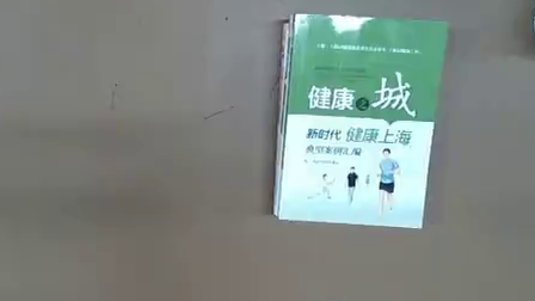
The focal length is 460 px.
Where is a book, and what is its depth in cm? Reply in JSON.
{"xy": [358, 75], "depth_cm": 52.5}
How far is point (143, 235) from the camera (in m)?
0.597
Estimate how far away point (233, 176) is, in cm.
58.5
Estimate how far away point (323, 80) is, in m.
0.526
